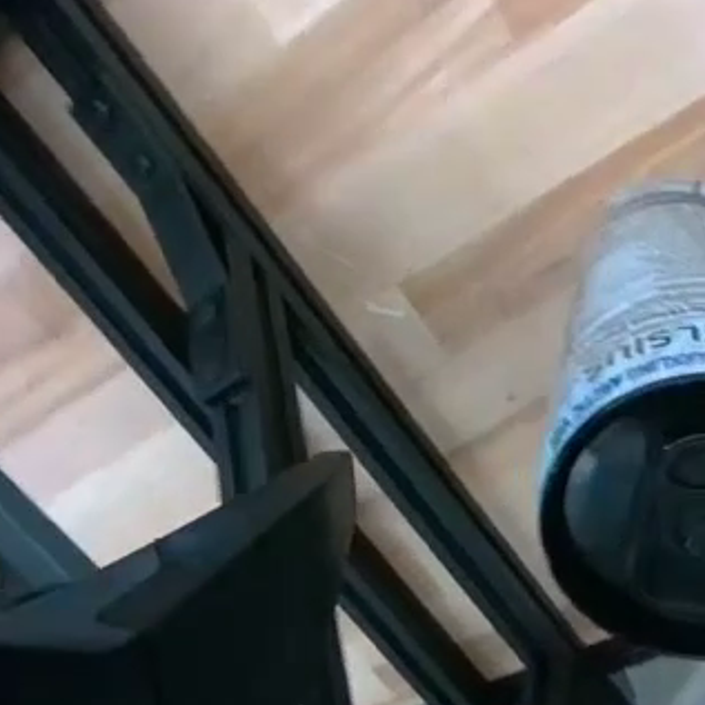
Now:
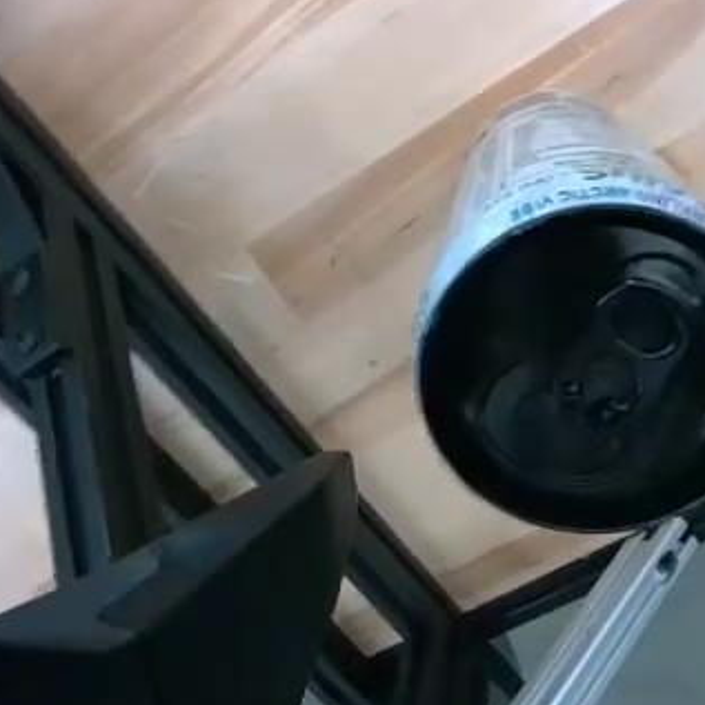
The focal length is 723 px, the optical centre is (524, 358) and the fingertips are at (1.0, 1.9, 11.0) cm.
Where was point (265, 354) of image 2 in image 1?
[411, 384]
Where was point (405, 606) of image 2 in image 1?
[529, 632]
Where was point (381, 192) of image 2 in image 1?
[529, 234]
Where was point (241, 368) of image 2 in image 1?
[388, 397]
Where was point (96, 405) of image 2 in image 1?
[269, 433]
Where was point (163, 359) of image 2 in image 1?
[321, 388]
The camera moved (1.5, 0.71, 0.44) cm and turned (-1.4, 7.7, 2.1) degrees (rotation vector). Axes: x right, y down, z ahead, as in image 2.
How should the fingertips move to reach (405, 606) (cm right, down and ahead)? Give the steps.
Match in image 1: (529, 632)
Lens distortion: small
Corrected for the turn = (529, 632) rotated by (1.4, -7.7, -2.1) degrees = (441, 615)
Parallax in x = 441 - 405 = 36 px
Pixels from centre = 441 - 524 = -83 px
Depth = (focal length * move right - pixels from centre * move ahead) / parallax = (723 * 1.5 - (-83) * 0.44) / 36 = (1084.5 - (-36.52)) / 36 = 1121.02 / 36 = 31.1 cm
Right of the camera = (x - centre x) * depth / focal length = (405 - 524) * 31.1 / 723 = -5.1 cm
Down from the camera = (y - centre y) * depth / focal length = (606 - 358) * 31.1 / 723 = 10.7 cm
Offset = (right, down, depth) - fingertips = (-5.1, 10.7, 31.1) - (1.0, 1.9, 11.0) = (-6.1, 8.8, 20.1) cm
Would the fingertips close on that exact spot? no
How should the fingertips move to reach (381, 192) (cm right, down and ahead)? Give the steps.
Match in image 1: (529, 234)
Lens distortion: small
Corrected for the turn = (529, 234) rotated by (1.4, -7.7, -2.1) degrees = (426, 216)
Parallax in x = 426 - 381 = 45 px
Pixels from centre = 426 - 524 = -98 px
Depth = (focal length * move right - pixels from centre * move ahead) / parallax = (723 * 1.5 - (-98) * 0.44) / 45 = (1084.5 - (-43.12)) / 45 = 1127.62 / 45 = 25.1 cm
Right of the camera = (x - centre x) * depth / focal length = (381 - 524) * 25.1 / 723 = -5.0 cm
Down from the camera = (y - centre y) * depth / focal length = (192 - 358) * 25.1 / 723 = -5.8 cm
Offset = (right, down, depth) - fingertips = (-5.0, -5.8, 25.1) - (1.0, 1.9, 11.0) = (-6.0, -7.7, 14.1) cm
Would the fingertips close on that exact spot? no
